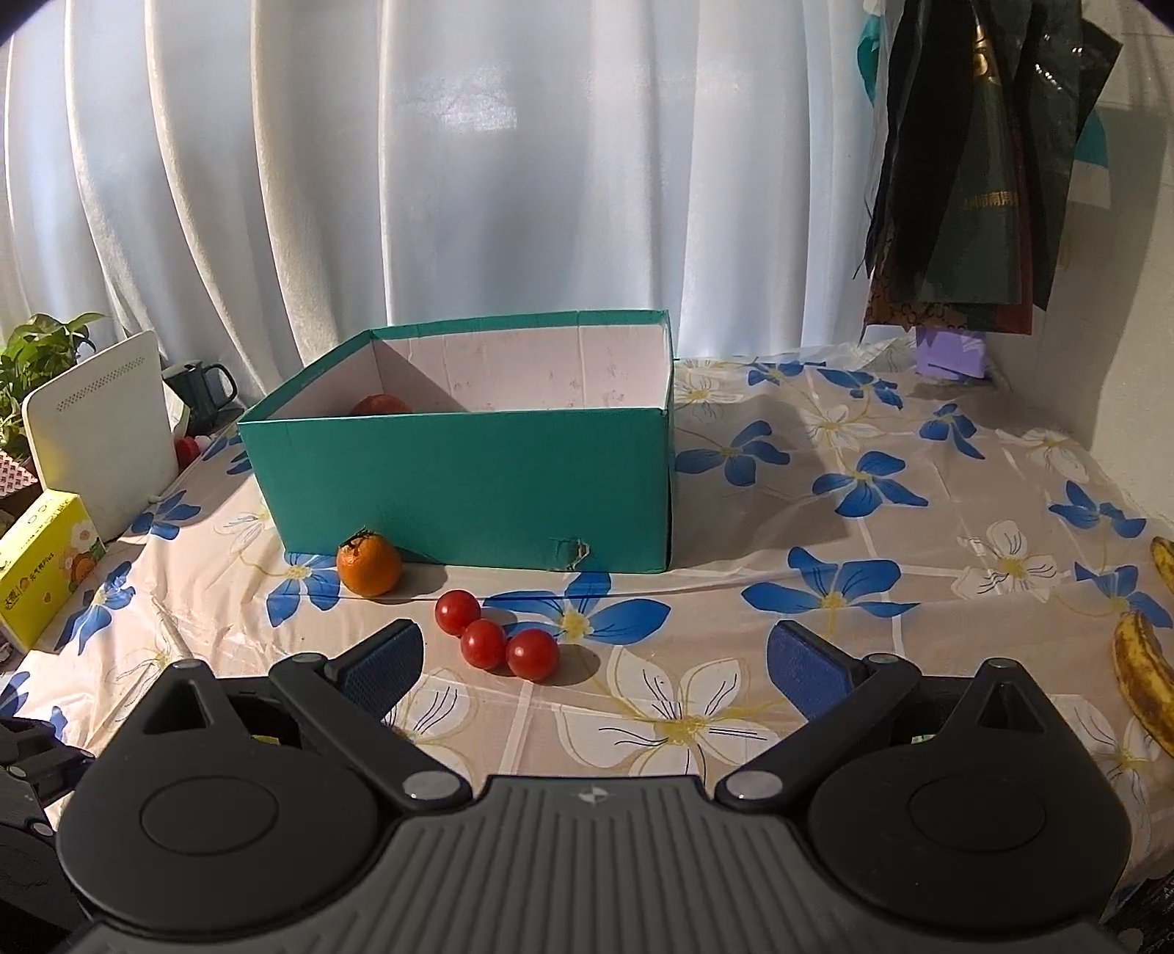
If we want the red fruit at 532,654 and the mug less likely to touch, which way should the mug be nudged sideways in the picture, right or left? Answer: left
If this image were rotated a full 360 degrees, on which side of the mug would the red fruit at 532,654 be, left or right? Answer: right
If both were the same real size, which would look bigger in the photo: the mug or the red fruit at 532,654? Answer: the red fruit
